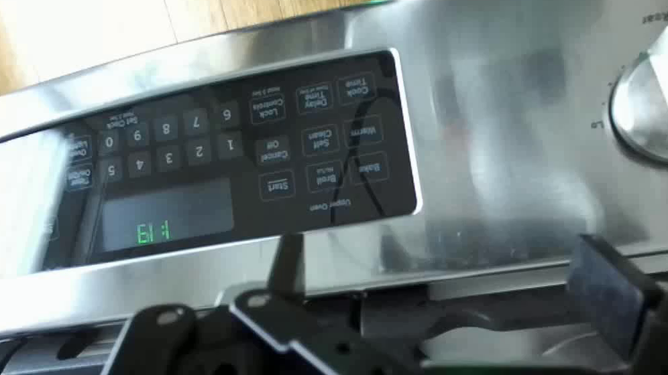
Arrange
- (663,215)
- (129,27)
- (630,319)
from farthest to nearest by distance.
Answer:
1. (129,27)
2. (663,215)
3. (630,319)

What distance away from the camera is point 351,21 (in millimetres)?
260

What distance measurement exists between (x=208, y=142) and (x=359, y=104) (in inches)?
3.43

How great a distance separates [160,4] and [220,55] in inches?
48.24

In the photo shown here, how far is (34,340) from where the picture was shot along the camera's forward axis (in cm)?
30.0

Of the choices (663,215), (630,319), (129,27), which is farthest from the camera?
(129,27)

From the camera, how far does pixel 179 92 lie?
28.2cm

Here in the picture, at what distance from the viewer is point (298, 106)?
26.3 centimetres

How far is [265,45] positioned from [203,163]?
0.07 m

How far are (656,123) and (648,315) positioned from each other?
0.425 ft

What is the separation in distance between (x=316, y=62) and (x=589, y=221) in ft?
0.51

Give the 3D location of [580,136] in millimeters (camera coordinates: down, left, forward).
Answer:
(-24, -116, 230)

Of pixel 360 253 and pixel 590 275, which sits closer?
pixel 590 275

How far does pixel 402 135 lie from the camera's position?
248 millimetres

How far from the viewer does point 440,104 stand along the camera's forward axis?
0.24 metres

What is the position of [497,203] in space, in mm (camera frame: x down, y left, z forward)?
(8, -78, 235)

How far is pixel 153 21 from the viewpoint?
1367 millimetres

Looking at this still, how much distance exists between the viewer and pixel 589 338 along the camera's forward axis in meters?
0.23

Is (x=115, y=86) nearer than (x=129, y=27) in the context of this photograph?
Yes

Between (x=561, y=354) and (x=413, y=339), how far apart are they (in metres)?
0.07

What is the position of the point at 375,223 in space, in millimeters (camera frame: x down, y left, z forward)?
(18, -21, 247)

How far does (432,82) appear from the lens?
0.810 feet

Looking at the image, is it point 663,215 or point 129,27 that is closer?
point 663,215
